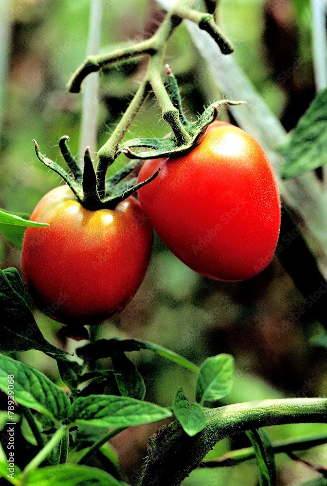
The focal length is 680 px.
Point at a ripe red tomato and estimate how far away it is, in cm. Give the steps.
Location: (215, 204)
Edge pixels: (196, 147), (242, 279)
Span in pixels = sqrt((242 - 196)^2 + (279 - 147)^2) = 140 px
Real span: about 5.8 cm
Depth = focal length * real span / span in pixels = 680 * 5.8 / 140 = 28.2 cm
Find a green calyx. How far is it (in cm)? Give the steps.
Location: (90, 180)
Edge pixels: (36, 153), (131, 194)
Span in pixels = sqrt((131 - 36)^2 + (194 - 153)^2) = 103 px
Real span: about 4.5 cm
Depth = focal length * real span / span in pixels = 680 * 4.5 / 103 = 29.7 cm
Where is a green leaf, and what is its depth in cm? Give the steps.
Location: (129, 346)
Edge pixels: (77, 348), (198, 368)
Span in pixels = sqrt((198 - 77)^2 + (368 - 348)^2) = 123 px
Real span: about 5.3 cm
Depth = focal length * real span / span in pixels = 680 * 5.3 / 123 = 29.3 cm
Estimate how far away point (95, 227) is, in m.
0.289
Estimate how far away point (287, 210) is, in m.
0.391
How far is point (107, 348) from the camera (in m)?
0.296
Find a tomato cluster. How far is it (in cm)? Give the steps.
Location: (182, 215)
Edge pixels: (26, 283), (275, 180)
Span in pixels = sqrt((275 - 26)^2 + (283 - 180)^2) = 269 px
Real span: about 11.4 cm
Depth = focal length * real span / span in pixels = 680 * 11.4 / 269 = 28.8 cm
